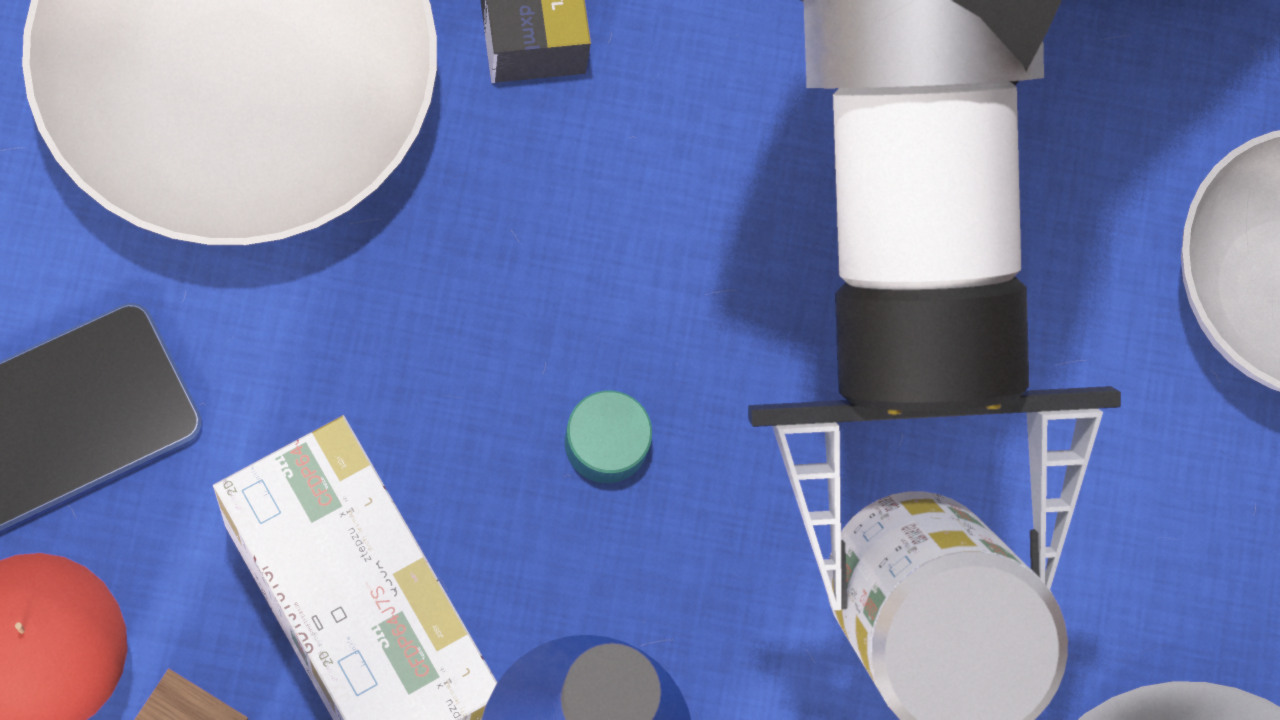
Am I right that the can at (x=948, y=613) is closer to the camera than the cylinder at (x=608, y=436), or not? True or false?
true
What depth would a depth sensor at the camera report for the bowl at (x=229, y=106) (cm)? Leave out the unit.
116.6
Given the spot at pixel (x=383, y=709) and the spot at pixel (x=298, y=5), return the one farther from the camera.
spot at pixel (x=298, y=5)
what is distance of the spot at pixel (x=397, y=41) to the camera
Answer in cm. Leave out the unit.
116.0
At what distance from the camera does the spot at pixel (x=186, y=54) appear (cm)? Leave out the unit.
117.1
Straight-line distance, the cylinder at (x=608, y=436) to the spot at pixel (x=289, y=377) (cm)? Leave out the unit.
14.3
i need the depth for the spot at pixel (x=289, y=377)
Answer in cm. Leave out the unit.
113.8
